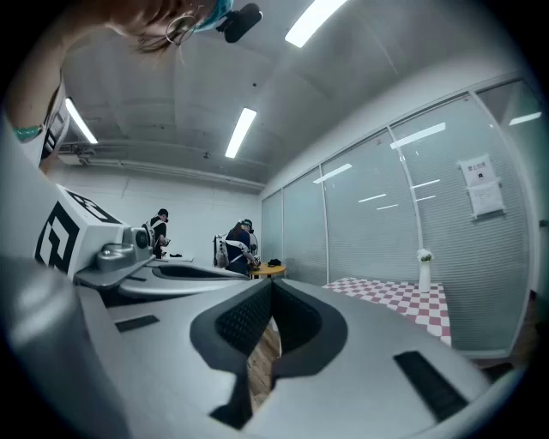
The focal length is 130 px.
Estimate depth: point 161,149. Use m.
2.65 metres
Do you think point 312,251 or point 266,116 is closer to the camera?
point 312,251
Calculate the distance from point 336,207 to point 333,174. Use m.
0.49 metres
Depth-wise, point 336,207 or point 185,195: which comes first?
point 336,207
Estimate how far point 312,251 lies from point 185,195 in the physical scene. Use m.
3.25 metres
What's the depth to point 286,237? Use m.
2.50 metres
